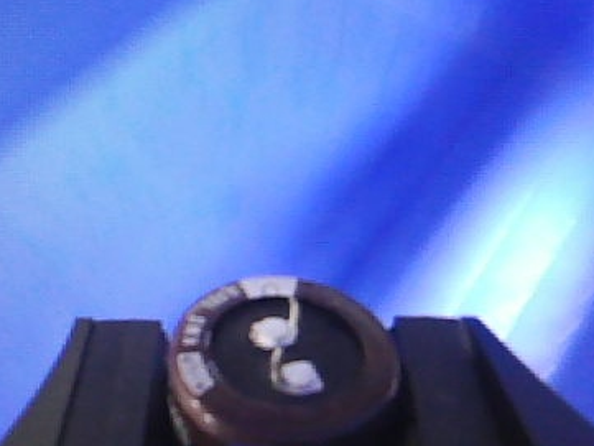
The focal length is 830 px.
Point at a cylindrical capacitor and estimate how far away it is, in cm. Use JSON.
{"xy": [285, 372], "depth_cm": 9.4}
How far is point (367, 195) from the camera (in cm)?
35.1
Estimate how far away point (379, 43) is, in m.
0.422
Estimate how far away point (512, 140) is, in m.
0.383
